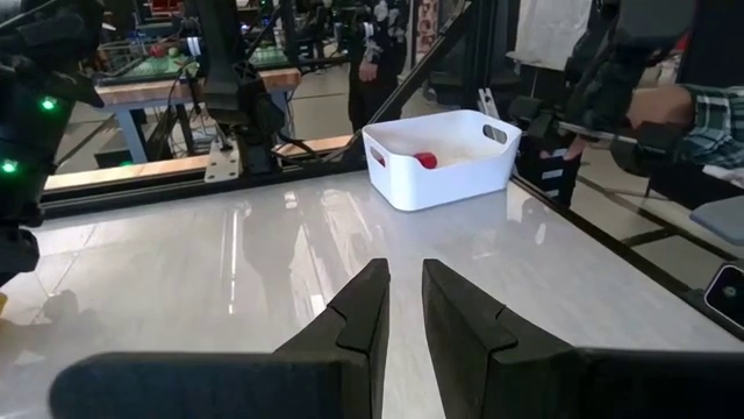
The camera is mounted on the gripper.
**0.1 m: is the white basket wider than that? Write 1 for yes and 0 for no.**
1

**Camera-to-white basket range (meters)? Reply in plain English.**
I'd say 0.489 m.

